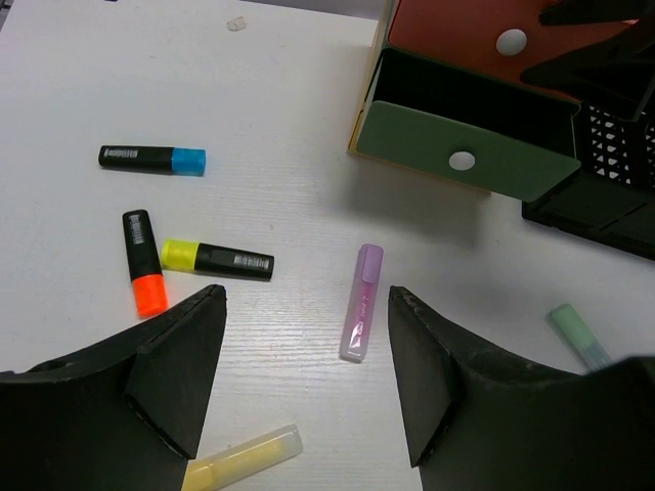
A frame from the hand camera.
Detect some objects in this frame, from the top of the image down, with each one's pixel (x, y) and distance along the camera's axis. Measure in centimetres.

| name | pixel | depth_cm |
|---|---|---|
| small drawer box | [465, 34] | 31.9 |
| small drawer box | [432, 117] | 32.1 |
| black and blue highlighter | [189, 162] | 41.6 |
| black plastic basket | [610, 202] | 42.0 |
| black and yellow highlighter | [178, 255] | 37.3 |
| black and orange highlighter | [149, 295] | 35.5 |
| green highlighter | [568, 322] | 41.3 |
| purple highlighter | [354, 342] | 37.2 |
| yellow translucent highlighter | [218, 471] | 31.1 |

